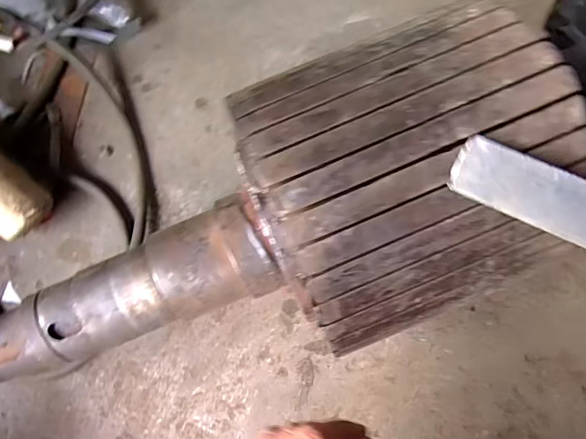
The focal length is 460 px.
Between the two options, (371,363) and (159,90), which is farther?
(159,90)

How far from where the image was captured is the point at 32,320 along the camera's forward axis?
0.373 metres

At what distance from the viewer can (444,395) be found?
1.598 feet

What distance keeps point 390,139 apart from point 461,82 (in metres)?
0.060

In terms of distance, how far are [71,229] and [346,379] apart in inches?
14.35

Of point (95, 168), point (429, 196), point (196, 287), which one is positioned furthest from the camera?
point (95, 168)

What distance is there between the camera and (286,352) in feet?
1.668

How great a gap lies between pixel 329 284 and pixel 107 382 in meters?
0.346

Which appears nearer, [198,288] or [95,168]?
[198,288]

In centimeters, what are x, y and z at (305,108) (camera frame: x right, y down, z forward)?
(0.9, -7.3, 32.1)

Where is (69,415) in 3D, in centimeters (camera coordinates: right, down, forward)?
(-25.0, 22.1, 50.6)

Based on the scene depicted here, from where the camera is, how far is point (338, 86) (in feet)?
1.067

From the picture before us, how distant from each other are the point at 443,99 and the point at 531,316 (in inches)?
12.40

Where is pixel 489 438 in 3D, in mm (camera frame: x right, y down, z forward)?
(212, 235, 471)

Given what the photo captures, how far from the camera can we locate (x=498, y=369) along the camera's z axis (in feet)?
1.603

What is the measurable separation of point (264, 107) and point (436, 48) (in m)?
0.123

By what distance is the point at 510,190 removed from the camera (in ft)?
0.942

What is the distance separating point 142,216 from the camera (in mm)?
546

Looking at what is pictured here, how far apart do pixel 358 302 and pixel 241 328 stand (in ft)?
0.787

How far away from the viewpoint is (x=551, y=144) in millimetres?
301

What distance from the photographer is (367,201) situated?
296 mm

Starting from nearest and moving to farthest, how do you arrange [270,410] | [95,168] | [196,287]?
[196,287] → [270,410] → [95,168]

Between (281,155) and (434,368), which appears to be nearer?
(281,155)
